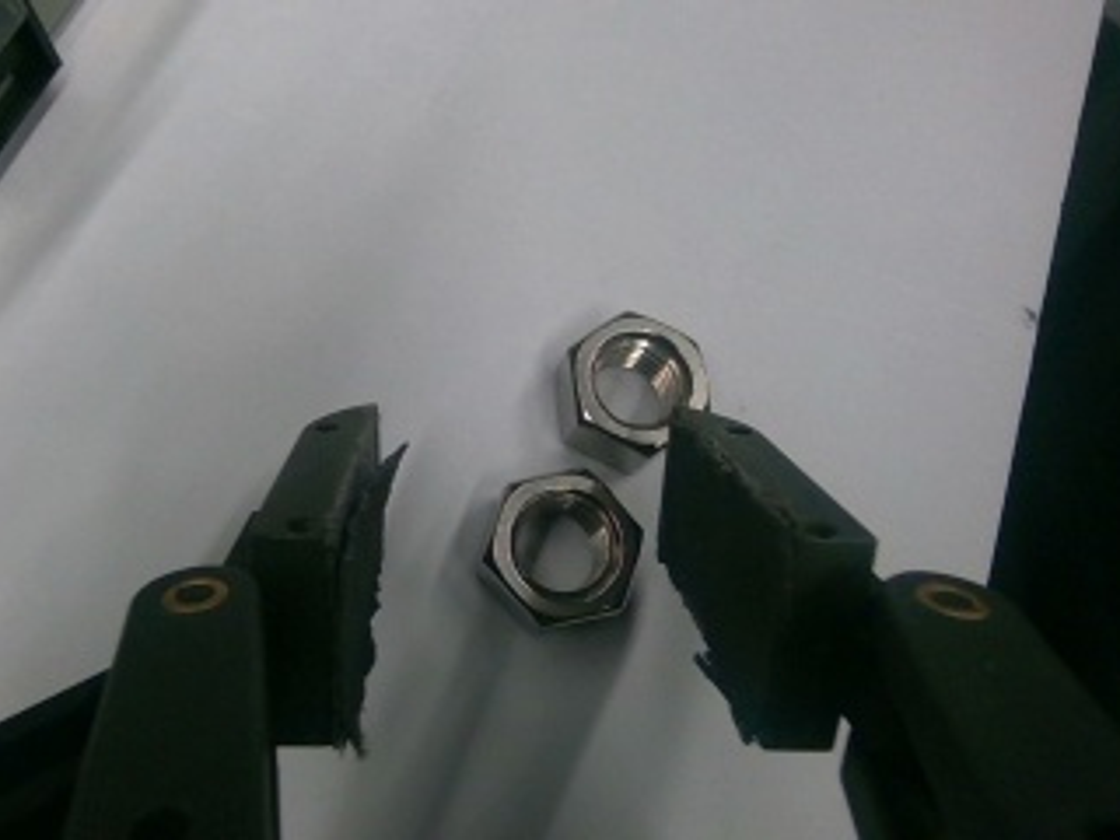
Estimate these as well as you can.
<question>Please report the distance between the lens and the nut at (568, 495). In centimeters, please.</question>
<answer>It's about 11.1 cm away.</answer>
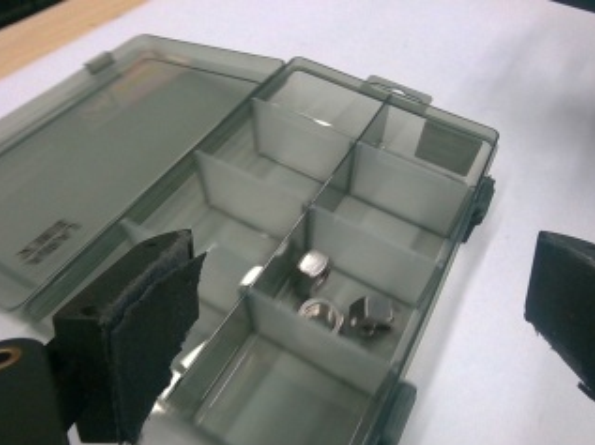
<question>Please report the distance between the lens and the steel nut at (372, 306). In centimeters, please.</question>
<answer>It's about 17.8 cm away.</answer>
